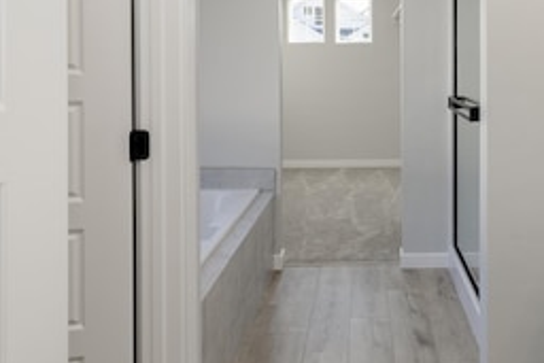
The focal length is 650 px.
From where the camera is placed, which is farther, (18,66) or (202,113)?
(202,113)

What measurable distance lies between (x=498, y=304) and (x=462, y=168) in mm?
1413

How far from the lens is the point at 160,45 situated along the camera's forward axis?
1.89m

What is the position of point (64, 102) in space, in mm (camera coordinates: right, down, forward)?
(-270, -111, 924)

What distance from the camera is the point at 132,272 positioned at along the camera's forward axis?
2.00 metres

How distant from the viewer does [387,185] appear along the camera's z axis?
22.6 ft

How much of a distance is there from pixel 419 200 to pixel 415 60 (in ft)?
2.96

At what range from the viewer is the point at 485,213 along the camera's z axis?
2.33 metres

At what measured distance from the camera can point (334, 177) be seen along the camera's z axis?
7528 millimetres

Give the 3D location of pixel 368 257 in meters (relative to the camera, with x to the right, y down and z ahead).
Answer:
(0.68, 0.51, 4.47)

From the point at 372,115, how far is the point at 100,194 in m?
6.37

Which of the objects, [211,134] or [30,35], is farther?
[211,134]

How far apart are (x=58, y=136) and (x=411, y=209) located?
343 cm

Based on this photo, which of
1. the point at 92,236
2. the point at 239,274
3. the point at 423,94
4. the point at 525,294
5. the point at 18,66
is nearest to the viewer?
the point at 18,66

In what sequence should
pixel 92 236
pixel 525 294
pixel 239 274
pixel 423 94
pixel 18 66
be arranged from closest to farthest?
pixel 18 66
pixel 92 236
pixel 525 294
pixel 239 274
pixel 423 94

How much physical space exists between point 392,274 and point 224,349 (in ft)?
5.00

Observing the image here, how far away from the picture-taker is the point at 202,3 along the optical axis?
4058mm

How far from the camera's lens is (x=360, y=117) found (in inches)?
317

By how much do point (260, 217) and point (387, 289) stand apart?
860 millimetres

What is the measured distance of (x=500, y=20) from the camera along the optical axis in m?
2.16

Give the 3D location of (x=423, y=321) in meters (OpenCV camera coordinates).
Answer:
(0.79, 0.71, 3.37)

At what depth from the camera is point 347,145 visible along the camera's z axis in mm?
8129
